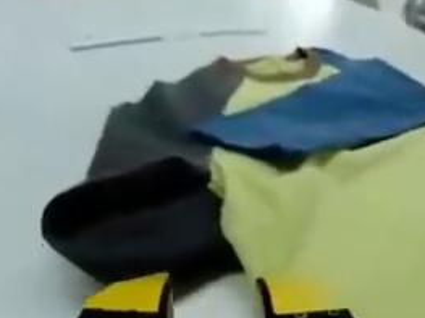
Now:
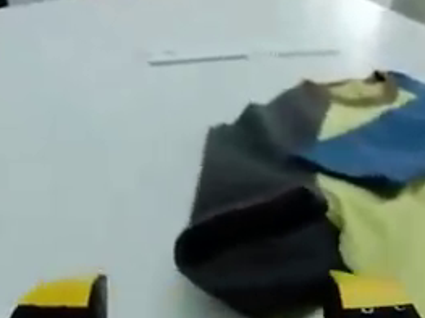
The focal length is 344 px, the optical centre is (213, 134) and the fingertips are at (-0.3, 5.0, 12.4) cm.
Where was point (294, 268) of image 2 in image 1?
[174, 241]
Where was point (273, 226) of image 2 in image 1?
[148, 198]
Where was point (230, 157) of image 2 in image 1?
[128, 135]
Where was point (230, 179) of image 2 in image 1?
[122, 154]
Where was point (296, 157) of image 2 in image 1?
[195, 132]
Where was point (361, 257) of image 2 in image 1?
[242, 229]
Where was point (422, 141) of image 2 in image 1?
[341, 114]
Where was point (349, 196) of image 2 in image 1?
[240, 167]
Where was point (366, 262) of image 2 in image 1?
[248, 234]
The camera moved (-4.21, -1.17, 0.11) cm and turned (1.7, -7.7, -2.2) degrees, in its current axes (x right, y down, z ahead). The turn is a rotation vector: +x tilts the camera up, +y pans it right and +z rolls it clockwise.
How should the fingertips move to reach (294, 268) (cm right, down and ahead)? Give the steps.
Match in image 1: (174, 241)
Lens distortion: too large to triangulate
Depth by eye ≈ 15.6 cm
Right of the camera ≈ 4.0 cm
Down from the camera ≈ 6.6 cm
From the fingertips = (right, down, depth) - fingertips = (4.0, 6.6, 15.6) - (-0.3, 5.0, 12.4) = (4.3, 1.6, 3.2) cm
Is that point where the fingertips would close? no
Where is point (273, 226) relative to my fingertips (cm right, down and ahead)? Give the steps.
Match in image 1: (148, 198)
Lens distortion: small
With the camera's turn undone = (148, 198) rotated by (-1.7, 7.7, 2.2) degrees = (192, 206)
Disparity in x = 192 - 273 = -81 px
Pixels from centre = 192 - 213 = -21 px
Depth = (focal length * move right - pixels from centre * move ahead) / disparity = (344 * (-4.21) - (-21) * 0.11) / (-81) = (-1448.24 - (-2.31)) / (-81) = -1445.93 / (-81) = 17.9 cm
Right of the camera ≈ 3.3 cm
Down from the camera ≈ 5.0 cm
From the fingertips = (right, down, depth) - fingertips = (3.3, 5.0, 17.9) - (-0.3, 5.0, 12.4) = (3.6, 0.0, 5.5) cm
Is that point where the fingertips would close? no
